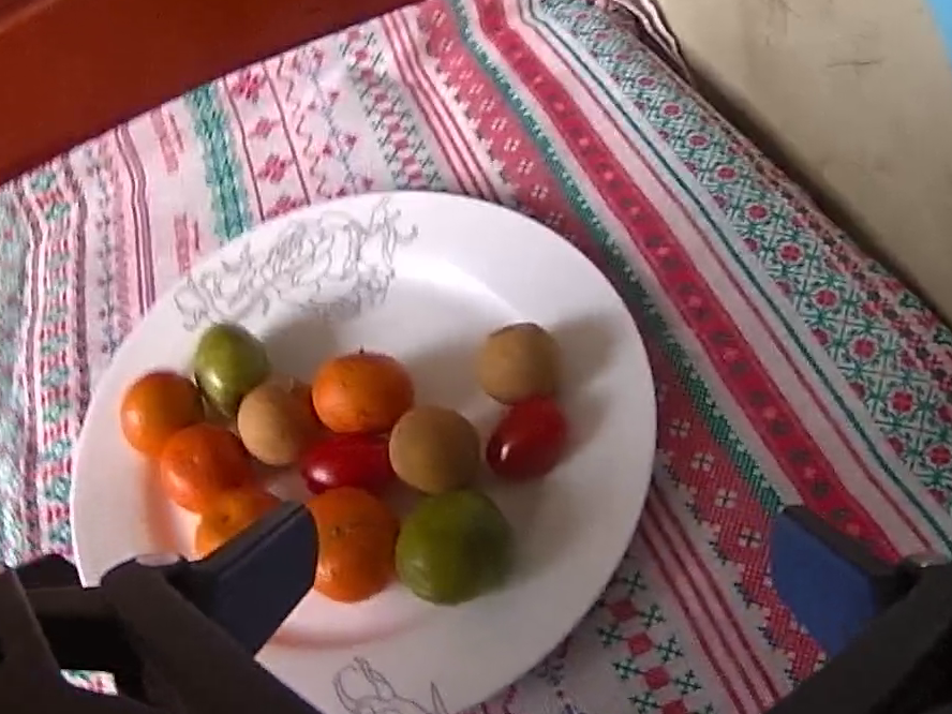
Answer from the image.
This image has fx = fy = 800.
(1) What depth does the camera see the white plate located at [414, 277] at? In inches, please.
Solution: about 12.0 inches
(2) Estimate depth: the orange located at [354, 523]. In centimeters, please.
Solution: about 22.1 centimeters
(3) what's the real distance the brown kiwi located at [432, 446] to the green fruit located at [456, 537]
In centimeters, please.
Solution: about 3.2 centimeters
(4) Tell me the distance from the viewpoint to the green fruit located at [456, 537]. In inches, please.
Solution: about 8.3 inches
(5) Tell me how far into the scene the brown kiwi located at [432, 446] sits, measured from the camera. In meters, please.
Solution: about 0.234 meters
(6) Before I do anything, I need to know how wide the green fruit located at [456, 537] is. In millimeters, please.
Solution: about 32 millimeters
